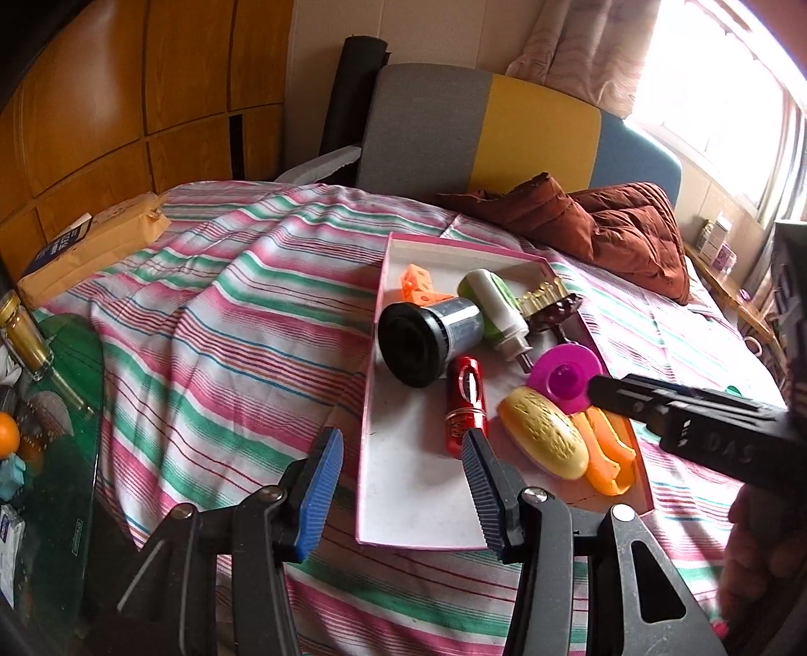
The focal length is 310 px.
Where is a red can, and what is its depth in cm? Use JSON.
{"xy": [466, 395], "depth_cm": 18.7}
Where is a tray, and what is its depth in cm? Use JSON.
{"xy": [416, 502], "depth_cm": 16.1}
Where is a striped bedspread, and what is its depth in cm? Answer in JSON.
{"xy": [233, 329], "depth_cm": 24.4}
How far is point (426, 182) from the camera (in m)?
0.89
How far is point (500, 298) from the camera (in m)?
0.22
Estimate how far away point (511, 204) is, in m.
0.40
